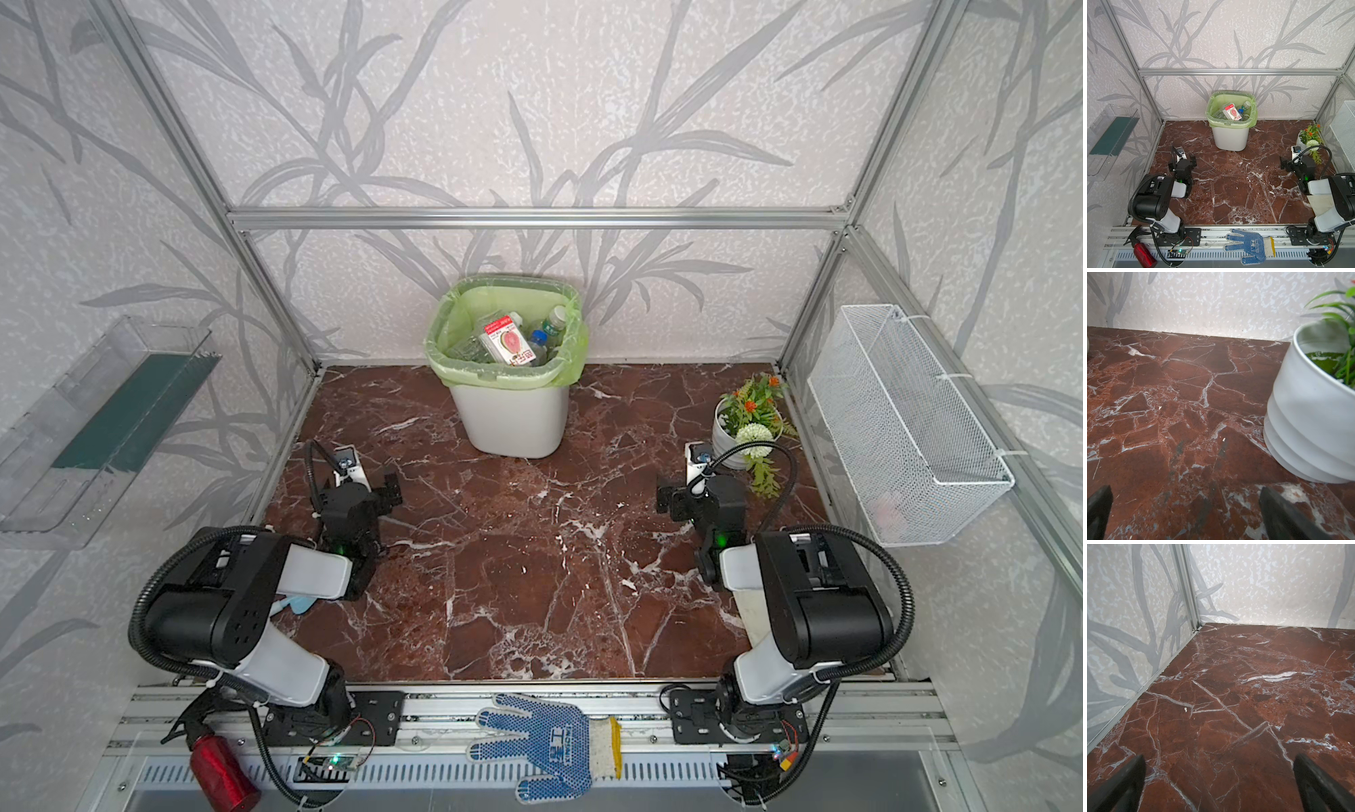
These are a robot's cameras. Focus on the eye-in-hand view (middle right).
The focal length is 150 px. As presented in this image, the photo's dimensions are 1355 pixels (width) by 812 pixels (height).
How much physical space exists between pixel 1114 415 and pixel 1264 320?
15.81 inches

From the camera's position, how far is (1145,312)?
36.4 cm

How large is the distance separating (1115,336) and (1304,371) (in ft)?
1.281

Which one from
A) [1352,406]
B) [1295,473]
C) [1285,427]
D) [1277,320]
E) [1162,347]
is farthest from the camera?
[1277,320]

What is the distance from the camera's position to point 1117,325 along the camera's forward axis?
14.67 inches

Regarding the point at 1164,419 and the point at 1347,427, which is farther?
the point at 1164,419

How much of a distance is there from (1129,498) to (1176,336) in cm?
33.5

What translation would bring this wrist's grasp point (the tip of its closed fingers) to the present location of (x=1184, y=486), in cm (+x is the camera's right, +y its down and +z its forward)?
(-1.4, 2.9, 6.5)

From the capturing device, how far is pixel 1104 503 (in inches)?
2.80

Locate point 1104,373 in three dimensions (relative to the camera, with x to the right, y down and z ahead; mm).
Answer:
(-212, -57, 236)

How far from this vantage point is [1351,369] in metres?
0.150

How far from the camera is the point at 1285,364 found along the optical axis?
0.148 m

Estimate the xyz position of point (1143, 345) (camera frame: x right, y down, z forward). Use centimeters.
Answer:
(-17.4, -12.8, 31.2)

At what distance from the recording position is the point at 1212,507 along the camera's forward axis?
0.150 meters

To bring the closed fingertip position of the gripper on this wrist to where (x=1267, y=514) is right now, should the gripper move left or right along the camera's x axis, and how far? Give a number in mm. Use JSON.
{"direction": "right", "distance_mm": 49}

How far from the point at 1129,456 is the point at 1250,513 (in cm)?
14.0

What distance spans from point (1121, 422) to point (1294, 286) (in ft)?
1.421

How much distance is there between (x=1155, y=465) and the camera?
0.526 feet

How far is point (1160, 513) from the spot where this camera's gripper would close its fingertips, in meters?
0.071

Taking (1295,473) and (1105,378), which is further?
(1105,378)

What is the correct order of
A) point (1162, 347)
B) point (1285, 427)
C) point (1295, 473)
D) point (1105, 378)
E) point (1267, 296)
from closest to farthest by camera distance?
point (1285, 427) → point (1295, 473) → point (1105, 378) → point (1162, 347) → point (1267, 296)

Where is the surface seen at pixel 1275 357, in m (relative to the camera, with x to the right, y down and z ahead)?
(0.110, -0.097, 0.360)

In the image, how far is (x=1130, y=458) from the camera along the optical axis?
6.20 inches

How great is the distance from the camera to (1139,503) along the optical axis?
0.134 m

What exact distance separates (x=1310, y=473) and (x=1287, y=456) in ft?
0.069

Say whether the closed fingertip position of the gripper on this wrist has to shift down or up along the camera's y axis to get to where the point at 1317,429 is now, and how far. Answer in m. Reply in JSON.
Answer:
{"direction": "up", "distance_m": 0.035}

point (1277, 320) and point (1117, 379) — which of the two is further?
point (1277, 320)
